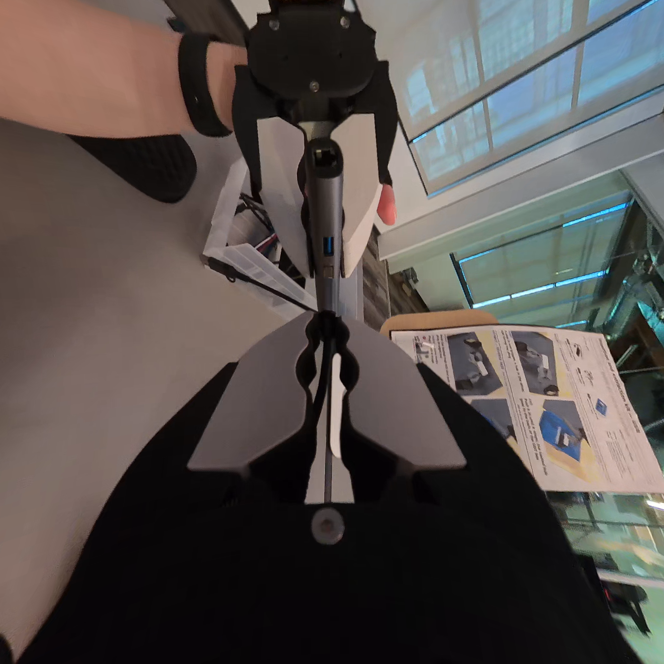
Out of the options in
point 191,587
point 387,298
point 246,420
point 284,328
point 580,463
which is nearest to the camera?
point 191,587

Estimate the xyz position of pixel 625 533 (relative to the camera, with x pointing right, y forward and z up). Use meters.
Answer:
(3.949, 3.745, -2.708)

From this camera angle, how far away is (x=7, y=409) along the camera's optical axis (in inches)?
8.59

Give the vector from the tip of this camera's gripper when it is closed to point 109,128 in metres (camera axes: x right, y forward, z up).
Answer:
(-0.191, 0.096, 0.170)

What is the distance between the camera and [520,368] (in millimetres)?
509

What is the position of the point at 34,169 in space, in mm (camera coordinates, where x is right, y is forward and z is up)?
(-285, 267, 155)

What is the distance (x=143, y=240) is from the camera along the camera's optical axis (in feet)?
1.113

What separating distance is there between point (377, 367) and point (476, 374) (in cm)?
49.6

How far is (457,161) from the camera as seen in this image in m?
2.985

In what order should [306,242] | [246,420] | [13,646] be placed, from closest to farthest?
[246,420]
[306,242]
[13,646]

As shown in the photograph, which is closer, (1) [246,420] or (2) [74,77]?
(1) [246,420]

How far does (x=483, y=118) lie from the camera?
2.617 metres

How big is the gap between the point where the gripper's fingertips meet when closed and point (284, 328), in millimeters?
36

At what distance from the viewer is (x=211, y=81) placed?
0.721ft

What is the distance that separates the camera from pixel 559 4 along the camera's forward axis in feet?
6.495

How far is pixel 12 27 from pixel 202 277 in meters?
0.248

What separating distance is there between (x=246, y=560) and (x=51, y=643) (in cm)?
2.9

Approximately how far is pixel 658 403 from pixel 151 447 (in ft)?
23.751

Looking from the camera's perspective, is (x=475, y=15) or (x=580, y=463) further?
(x=475, y=15)

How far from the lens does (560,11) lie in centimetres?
201.0

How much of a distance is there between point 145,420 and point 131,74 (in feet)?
1.013

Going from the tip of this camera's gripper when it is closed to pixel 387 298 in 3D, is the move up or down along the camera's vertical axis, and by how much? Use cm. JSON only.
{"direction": "up", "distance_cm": 42.0}

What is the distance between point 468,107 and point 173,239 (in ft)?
10.634

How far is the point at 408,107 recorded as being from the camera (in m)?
2.539

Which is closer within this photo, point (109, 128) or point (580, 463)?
point (109, 128)

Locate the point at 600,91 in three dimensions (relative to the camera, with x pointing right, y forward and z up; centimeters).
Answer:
(232.7, 241.8, 209.0)

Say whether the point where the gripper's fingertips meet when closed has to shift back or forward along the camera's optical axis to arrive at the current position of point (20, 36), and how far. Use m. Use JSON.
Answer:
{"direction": "forward", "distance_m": 0.046}
